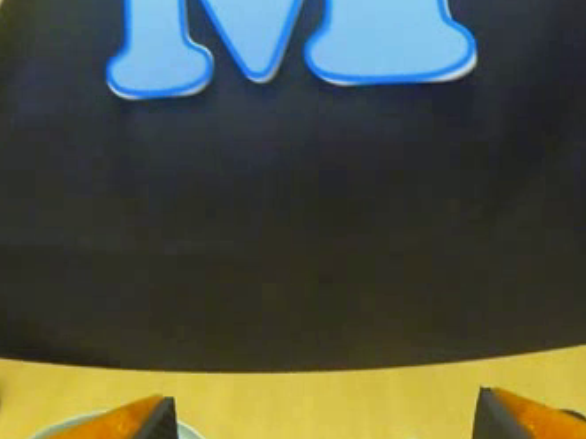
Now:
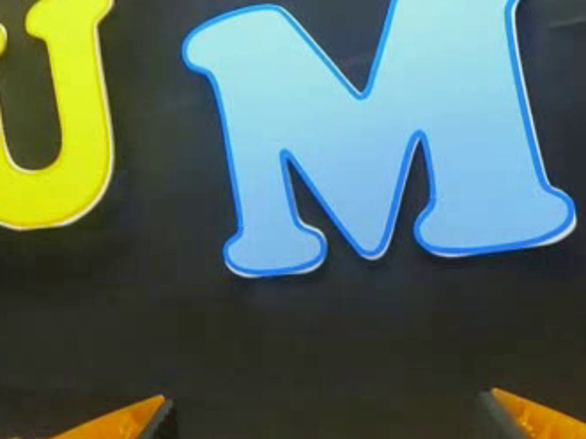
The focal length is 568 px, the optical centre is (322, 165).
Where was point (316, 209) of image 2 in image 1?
[207, 27]
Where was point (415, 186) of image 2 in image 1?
[311, 7]
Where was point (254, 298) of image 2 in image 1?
[133, 126]
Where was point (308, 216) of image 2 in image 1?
[199, 34]
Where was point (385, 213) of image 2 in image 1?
[277, 33]
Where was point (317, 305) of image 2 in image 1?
[199, 135]
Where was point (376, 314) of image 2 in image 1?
[259, 149]
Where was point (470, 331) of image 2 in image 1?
[354, 179]
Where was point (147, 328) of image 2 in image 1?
[18, 164]
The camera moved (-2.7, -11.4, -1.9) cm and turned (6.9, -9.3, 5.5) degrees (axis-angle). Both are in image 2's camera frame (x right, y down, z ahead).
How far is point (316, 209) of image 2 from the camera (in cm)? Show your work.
Same point in image 1: (207, 27)
Lens distortion: too large to triangulate
Depth by eye ≈ 53.7 cm
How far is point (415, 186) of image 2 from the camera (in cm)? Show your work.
Same point in image 1: (311, 7)
Lens distortion: too large to triangulate
Depth by eye ≈ 51.1 cm
